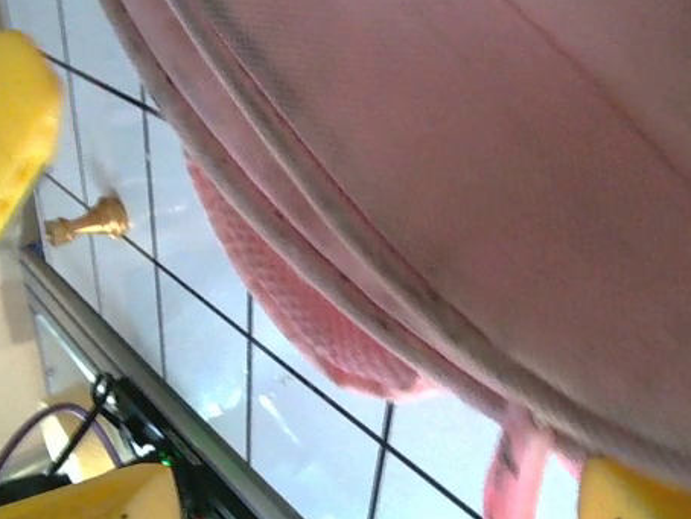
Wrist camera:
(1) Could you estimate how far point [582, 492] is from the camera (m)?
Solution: 0.090 metres
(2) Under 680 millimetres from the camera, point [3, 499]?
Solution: yes
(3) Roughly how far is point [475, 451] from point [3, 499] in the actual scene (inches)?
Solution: 12.0 inches
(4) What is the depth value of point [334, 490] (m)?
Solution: 0.312 metres
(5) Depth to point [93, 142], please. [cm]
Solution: 40.4 centimetres
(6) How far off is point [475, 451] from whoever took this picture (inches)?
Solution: 9.0 inches
